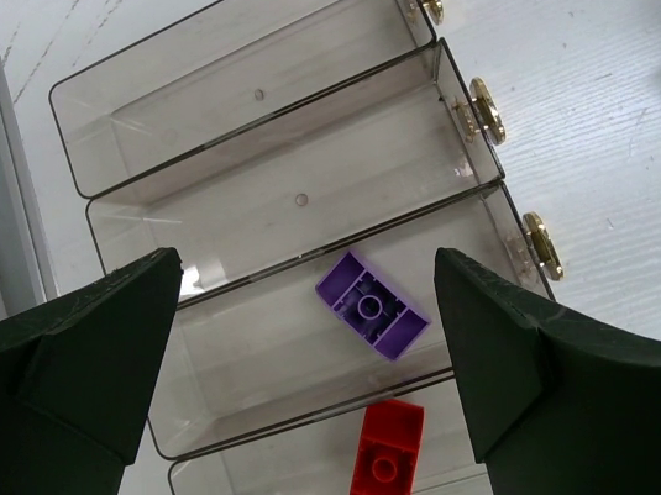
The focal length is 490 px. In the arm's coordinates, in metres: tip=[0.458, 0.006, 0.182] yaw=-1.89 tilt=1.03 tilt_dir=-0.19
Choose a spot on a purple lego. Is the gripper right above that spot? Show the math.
Purple lego: at (358, 296)
Spot straight below the gripper: (361, 261)
Error right in the image: about -0.003 m
Error up in the image: about -0.020 m
Image right, in the arm's axes = (cos(yaw), sin(yaw)) = (cos(-1.89), sin(-1.89)) = (-0.314, -0.949)
Image up, in the arm's axes = (-sin(yaw), cos(yaw)) = (0.949, -0.314)
Move = error right * image right + error up * image up = -0.003 * (-0.314, -0.949) + (-0.020) * (0.949, -0.314) = (-0.018, 0.009) m
Goal = tip + move = (0.458, 0.006) + (-0.018, 0.009) = (0.440, 0.015) m
Length of the move = sqrt((-0.018)^2 + 0.009^2) = 0.02012 m
Lined up (within 0.02 m)? 0.02012 >= 0.02, so no
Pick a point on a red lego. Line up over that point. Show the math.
Red lego: at (391, 433)
Spot straight below the gripper: (361, 261)
Error right in the image: about 0.014 m
Error up in the image: about -0.092 m
Image right, in the arm's axes = (cos(yaw), sin(yaw)) = (cos(-1.89), sin(-1.89)) = (-0.314, -0.949)
Image up, in the arm's axes = (-sin(yaw), cos(yaw)) = (0.949, -0.314)
Move = error right * image right + error up * image up = 0.014 * (-0.314, -0.949) + (-0.092) * (0.949, -0.314) = (-0.092, 0.016) m
Goal = tip + move = (0.458, 0.006) + (-0.092, 0.016) = (0.366, 0.022) m
Length of the move = sqrt((-0.092)^2 + 0.016^2) = 0.093 m
Lined up already (within 0.02 m)? 0.093 >= 0.02, so no
